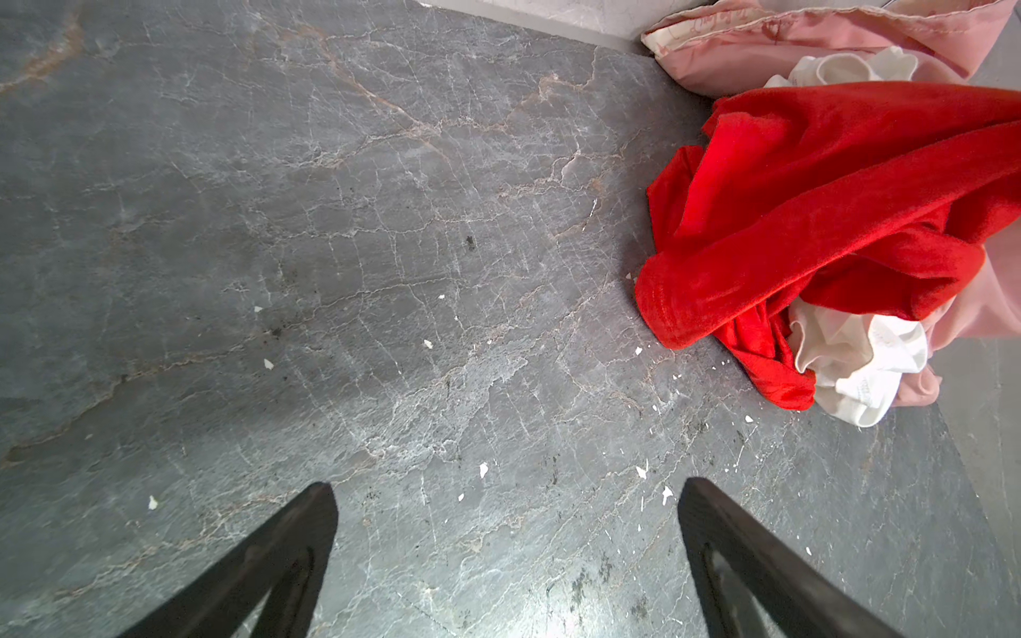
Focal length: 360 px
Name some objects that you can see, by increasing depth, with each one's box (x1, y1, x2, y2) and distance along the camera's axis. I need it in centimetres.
1. red velvet cloth: [636, 82, 1021, 409]; 17.8 cm
2. pink cloth: [642, 0, 1017, 97]; 34.4 cm

